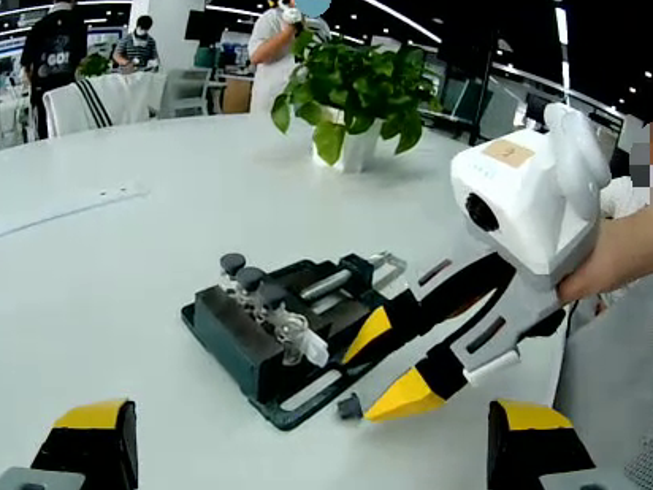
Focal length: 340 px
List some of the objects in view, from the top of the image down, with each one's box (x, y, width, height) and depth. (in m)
- green potted plant: [271, 30, 163, 141]; 0.595 m
- green potted plant: [78, 52, 33, 26]; 2.068 m
- gray mesh chair: [158, 68, 53, 51]; 2.636 m
- small glass vial: [219, 252, 27, 45]; 0.237 m
- black tool rack: [182, 254, 206, 177]; 0.197 m
- small glass vial: [236, 266, 29, 50]; 0.225 m
- small glass vial: [260, 284, 49, 82]; 0.213 m

